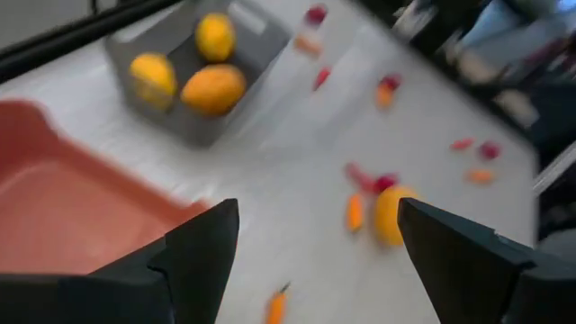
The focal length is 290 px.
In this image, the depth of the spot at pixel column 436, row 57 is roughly 65.9 centimeters.
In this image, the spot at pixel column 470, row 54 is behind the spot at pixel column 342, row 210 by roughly 36.1 centimeters.
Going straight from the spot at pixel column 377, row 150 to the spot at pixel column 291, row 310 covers 27.6 centimeters.
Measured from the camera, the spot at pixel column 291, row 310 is 31.2 centimeters away.
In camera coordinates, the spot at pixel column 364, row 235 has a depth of 39.0 centimeters.
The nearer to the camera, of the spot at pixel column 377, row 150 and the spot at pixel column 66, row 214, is the spot at pixel column 66, row 214.
